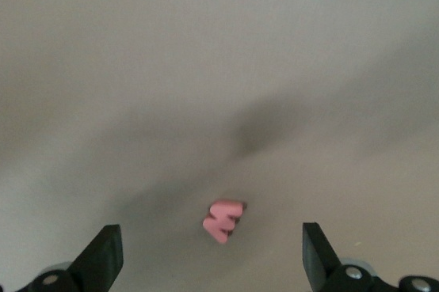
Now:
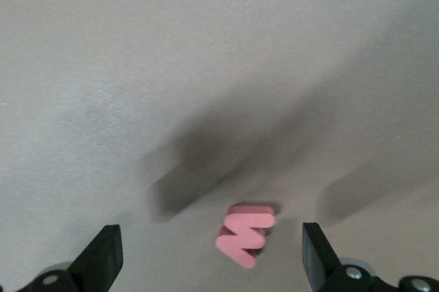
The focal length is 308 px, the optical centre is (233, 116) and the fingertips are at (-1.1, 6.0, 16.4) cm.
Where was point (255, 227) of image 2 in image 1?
[230, 215]
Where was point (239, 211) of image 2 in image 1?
[221, 203]
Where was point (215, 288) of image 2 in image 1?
[198, 256]
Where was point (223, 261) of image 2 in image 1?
[205, 237]
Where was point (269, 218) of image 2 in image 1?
[240, 210]
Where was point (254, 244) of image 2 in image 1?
[228, 227]
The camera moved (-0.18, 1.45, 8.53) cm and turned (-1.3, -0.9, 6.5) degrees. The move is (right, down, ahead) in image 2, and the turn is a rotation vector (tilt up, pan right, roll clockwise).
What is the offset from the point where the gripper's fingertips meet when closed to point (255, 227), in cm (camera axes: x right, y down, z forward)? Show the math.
In image 1: (230, 215)
Lens distortion: small
With the camera's turn undone = (230, 215) rotated by (1.3, 0.9, -6.5) degrees = (246, 207)
Parallax in y = 207 - 227 = -20 px
Pixels from centre = 207 - 116 = 91 px
Depth = (focal length * move down - pixels from centre * move ahead) / parallax = (308 * 1.45 - 91 * 8.53) / (-20) = (446.6 - 776.23) / (-20) = -329.63 / (-20) = 16.5 cm
Right of the camera = (x - centre x) * depth / focal length = (255 - 233) * 16.5 / 308 = 1.2 cm
Down from the camera = (y - centre y) * depth / focal length = (227 - 116) * 16.5 / 308 = 5.9 cm
Offset = (right, down, depth) - fingertips = (1.2, 5.9, 16.5) - (-1.1, 6.0, 16.4) = (2.3, -0.1, 0.1) cm
Between the fingers? maybe
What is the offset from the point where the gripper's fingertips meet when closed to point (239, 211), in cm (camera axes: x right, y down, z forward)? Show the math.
In image 1: (221, 203)
Lens distortion: small
With the camera's turn undone = (221, 203) rotated by (1.3, 0.9, -6.5) degrees = (235, 196)
Parallax in y = 196 - 211 = -15 px
Pixels from centre = 196 - 116 = 80 px
Depth = (focal length * move down - pixels from centre * move ahead) / parallax = (308 * 1.45 - 80 * 8.53) / (-15) = (446.6 - 682.4) / (-15) = -235.8 / (-15) = 15.7 cm
Right of the camera = (x - centre x) * depth / focal length = (239 - 233) * 15.7 / 308 = 0.3 cm
Down from the camera = (y - centre y) * depth / focal length = (211 - 116) * 15.7 / 308 = 4.8 cm
Offset = (right, down, depth) - fingertips = (0.3, 4.8, 15.7) - (-1.1, 6.0, 16.4) = (1.4, -1.2, -0.7) cm
Between the fingers? maybe
